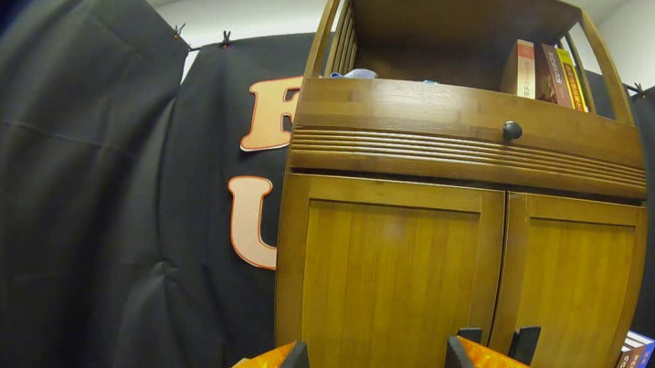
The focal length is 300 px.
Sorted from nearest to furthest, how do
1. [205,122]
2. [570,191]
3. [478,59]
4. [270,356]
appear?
[270,356] → [570,191] → [478,59] → [205,122]

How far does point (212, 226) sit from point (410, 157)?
2.610ft

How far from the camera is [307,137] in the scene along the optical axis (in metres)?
0.384

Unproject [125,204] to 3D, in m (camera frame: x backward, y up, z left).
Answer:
(-0.769, -0.050, 0.650)

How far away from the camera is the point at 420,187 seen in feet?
1.109

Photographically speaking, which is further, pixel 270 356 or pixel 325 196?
pixel 325 196

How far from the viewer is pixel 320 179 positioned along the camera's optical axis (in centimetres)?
36.0

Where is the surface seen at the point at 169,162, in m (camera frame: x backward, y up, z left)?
(-0.919, 0.099, 0.558)

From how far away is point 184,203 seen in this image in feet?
3.048

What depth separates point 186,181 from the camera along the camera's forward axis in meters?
0.941

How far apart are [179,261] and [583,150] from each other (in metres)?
1.113

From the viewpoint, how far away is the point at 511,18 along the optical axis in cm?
52.8

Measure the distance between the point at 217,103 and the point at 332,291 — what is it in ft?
3.067

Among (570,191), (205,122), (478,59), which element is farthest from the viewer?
(205,122)

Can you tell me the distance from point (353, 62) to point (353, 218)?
65.9 cm

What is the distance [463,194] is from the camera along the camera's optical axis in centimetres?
32.7

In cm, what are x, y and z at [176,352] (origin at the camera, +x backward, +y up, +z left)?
(-76.9, -64.1, 57.0)

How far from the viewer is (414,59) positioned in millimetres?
779

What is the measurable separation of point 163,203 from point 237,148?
0.328 metres

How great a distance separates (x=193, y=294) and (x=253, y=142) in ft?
2.058

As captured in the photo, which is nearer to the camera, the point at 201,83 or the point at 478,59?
the point at 478,59

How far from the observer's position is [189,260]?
0.902m

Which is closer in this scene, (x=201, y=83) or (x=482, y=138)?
(x=482, y=138)
